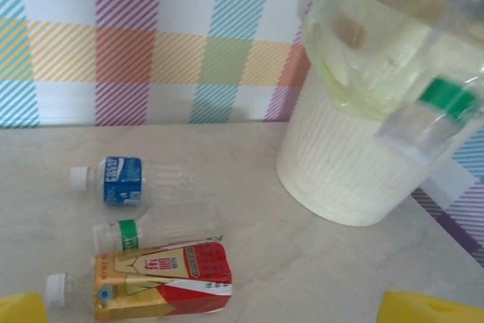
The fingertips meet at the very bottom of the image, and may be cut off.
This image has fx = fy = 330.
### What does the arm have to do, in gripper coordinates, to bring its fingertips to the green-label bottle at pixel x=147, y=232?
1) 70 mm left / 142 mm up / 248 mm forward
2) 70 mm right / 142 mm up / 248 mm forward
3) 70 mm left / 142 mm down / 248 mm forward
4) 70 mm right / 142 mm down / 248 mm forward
3)

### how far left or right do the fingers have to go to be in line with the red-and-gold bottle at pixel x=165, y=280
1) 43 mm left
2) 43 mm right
1)

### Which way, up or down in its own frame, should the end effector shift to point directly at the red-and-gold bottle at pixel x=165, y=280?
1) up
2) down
2)

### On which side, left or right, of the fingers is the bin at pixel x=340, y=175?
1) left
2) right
2)

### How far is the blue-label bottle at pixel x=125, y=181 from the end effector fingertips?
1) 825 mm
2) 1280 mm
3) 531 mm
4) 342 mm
4)

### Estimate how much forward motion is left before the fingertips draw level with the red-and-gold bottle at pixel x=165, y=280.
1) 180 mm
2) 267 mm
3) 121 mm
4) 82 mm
1)

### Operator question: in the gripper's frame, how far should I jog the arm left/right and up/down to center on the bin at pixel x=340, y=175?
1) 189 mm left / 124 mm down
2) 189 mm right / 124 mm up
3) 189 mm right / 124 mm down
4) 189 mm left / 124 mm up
3)

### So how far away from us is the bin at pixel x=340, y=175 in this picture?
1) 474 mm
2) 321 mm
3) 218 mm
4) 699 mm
1)

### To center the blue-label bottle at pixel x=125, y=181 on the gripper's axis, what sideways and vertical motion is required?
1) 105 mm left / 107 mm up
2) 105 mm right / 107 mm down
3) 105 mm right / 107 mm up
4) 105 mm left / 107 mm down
4)

